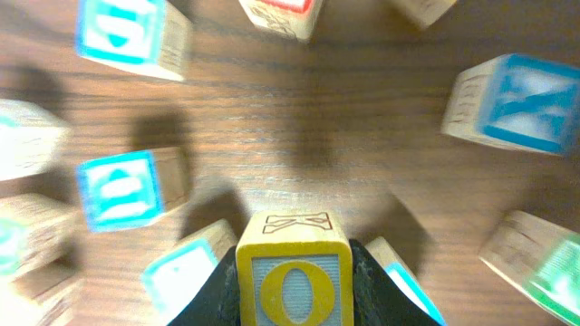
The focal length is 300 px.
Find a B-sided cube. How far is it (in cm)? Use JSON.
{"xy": [133, 182], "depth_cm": 12.6}
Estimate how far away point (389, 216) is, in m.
0.15
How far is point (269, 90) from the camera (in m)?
0.15
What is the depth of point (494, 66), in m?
0.11
